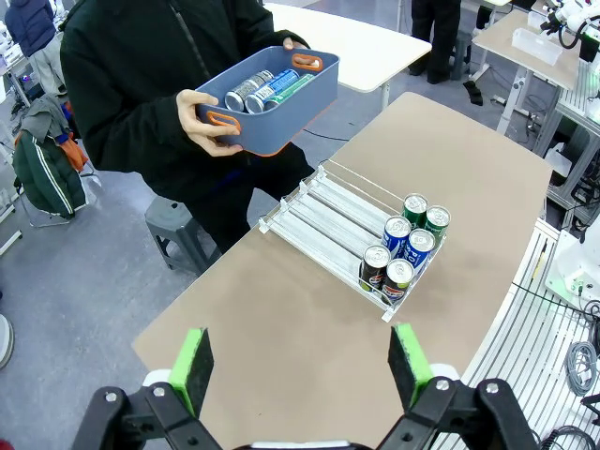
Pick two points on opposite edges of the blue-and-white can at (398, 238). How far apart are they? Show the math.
Physical span: about 4.9 cm
Edge pixels: (383, 233), (407, 241)
Span in the image = sqrt((407 - 383)^2 + (241 - 233)^2) = 25 px
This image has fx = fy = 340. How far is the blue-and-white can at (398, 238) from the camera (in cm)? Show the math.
Depth = focal length * physical span / span in the image = 340 * 4.9 / 25 = 66.6 cm
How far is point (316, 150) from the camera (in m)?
2.260
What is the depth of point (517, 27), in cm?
159.5
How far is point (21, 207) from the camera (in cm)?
218.1
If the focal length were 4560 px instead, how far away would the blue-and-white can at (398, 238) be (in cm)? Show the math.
Depth = focal length * physical span / span in the image = 4560 * 4.9 / 25 = 893.8 cm
